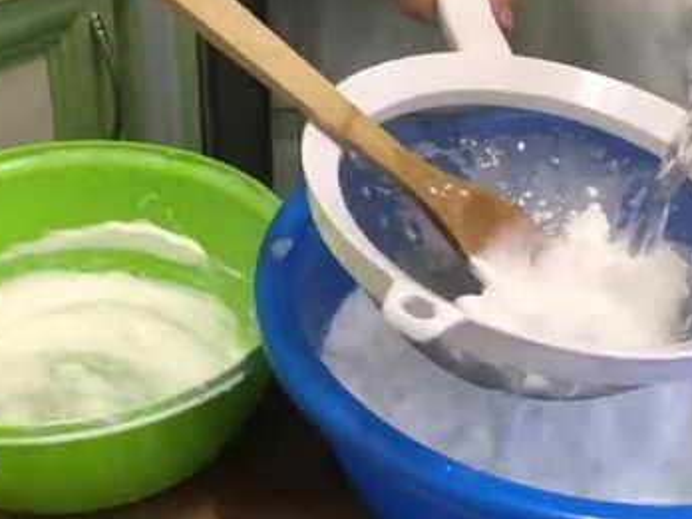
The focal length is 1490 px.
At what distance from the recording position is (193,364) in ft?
2.27

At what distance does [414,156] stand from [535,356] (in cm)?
13

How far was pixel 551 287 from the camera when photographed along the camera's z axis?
0.56m

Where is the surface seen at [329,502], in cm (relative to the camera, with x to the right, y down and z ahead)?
(-1, 10, 63)

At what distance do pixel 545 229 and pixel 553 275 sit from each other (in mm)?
36

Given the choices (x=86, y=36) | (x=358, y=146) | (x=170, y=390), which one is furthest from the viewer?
(x=86, y=36)

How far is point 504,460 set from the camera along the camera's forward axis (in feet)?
1.85

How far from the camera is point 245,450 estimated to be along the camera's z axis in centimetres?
65

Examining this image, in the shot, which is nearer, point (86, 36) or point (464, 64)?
point (464, 64)

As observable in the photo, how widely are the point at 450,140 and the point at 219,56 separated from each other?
0.56 m

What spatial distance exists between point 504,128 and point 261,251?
12 centimetres

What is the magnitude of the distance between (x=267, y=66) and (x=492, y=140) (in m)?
0.12

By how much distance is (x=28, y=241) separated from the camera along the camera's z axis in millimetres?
743

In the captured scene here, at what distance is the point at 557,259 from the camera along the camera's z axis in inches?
23.0

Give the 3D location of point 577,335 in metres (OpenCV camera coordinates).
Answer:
(0.08, 0.03, 0.54)

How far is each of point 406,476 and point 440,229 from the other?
12 centimetres

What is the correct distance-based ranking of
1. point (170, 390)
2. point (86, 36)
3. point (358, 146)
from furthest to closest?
1. point (86, 36)
2. point (170, 390)
3. point (358, 146)

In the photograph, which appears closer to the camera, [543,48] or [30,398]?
[30,398]

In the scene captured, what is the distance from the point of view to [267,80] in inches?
22.8

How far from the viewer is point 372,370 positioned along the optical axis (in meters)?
0.59

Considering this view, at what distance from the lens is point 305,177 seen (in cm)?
55

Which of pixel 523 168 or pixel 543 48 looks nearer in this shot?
pixel 523 168

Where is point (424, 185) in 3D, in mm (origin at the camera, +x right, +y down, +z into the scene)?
(30, -28, 571)
